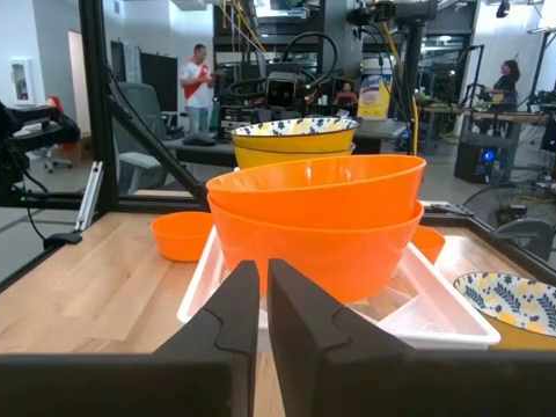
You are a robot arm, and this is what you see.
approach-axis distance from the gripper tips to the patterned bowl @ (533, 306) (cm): 24.5
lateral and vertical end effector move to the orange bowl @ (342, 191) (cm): 3.8 to the right, 0.8 up
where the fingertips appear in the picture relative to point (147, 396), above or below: above
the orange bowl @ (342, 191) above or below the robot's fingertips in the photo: above
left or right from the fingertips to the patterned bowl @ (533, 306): right
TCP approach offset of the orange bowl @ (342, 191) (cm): 5.5
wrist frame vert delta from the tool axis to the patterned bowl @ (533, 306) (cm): 18.2 down
